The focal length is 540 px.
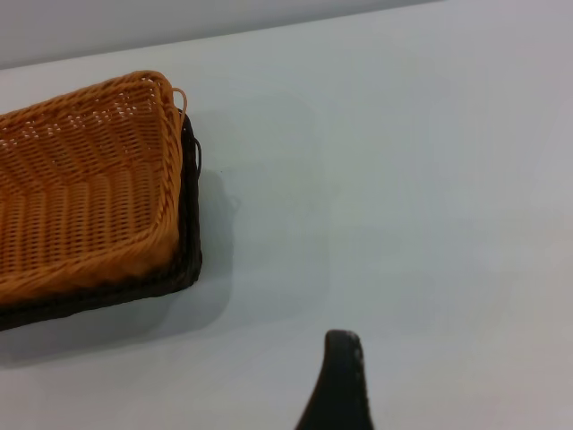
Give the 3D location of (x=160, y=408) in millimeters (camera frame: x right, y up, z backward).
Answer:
(-106, -166, -481)

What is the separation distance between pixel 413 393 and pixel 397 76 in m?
0.36

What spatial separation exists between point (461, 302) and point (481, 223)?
8.5cm

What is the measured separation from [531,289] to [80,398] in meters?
0.41

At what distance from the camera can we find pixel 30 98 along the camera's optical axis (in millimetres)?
730

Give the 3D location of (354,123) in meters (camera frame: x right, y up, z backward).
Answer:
(0.083, 0.109, -0.613)

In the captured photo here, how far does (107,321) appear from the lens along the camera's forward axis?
21.07 inches

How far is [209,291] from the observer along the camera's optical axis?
0.53 m

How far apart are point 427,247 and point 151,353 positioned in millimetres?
277

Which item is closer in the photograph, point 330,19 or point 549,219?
point 549,219

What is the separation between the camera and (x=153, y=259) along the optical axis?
1.441ft

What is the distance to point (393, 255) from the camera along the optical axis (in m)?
0.52

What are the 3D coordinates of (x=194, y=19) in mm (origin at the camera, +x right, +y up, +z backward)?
(-119, 274, -749)

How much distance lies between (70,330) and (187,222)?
0.545 ft

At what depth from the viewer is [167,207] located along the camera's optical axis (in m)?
0.44

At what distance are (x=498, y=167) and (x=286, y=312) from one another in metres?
0.26

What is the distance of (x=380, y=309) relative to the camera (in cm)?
49.4

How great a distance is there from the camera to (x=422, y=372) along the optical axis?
1.509 ft

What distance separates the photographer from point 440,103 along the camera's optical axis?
1.993 ft
